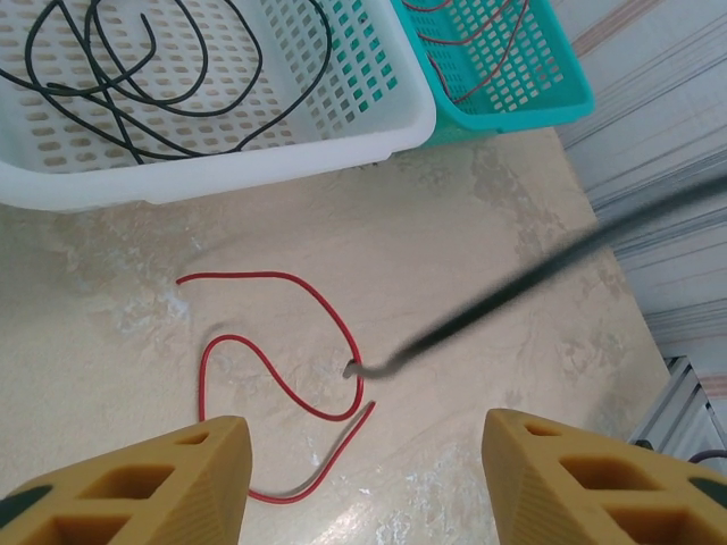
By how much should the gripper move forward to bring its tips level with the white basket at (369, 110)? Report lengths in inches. 10.5in
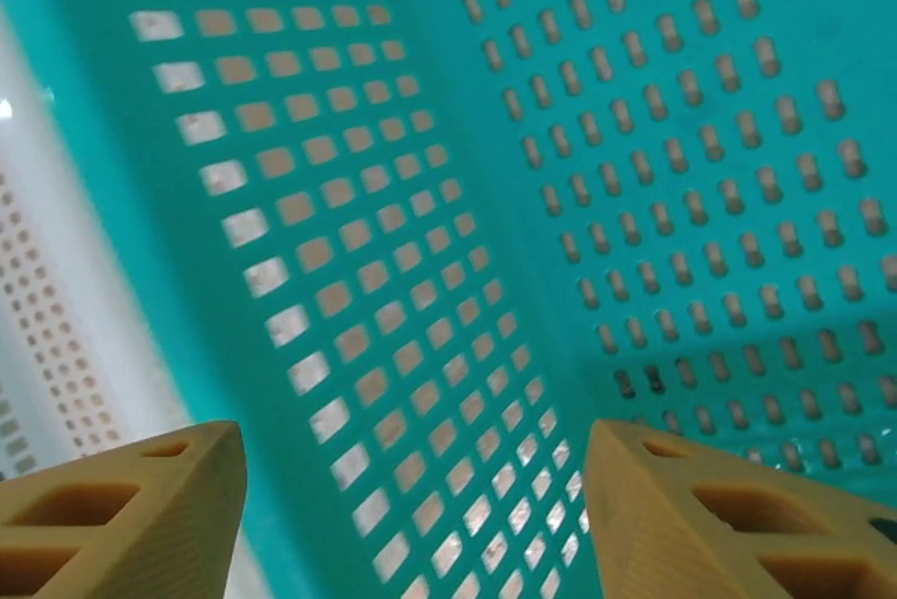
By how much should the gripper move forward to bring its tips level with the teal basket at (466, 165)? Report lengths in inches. 4.2in
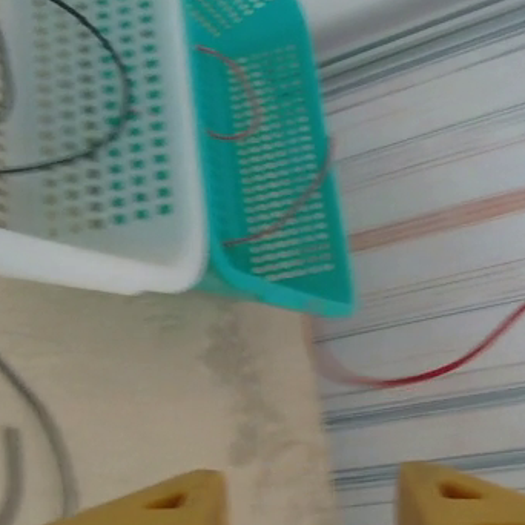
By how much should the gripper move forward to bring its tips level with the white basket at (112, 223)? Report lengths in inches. 9.8in
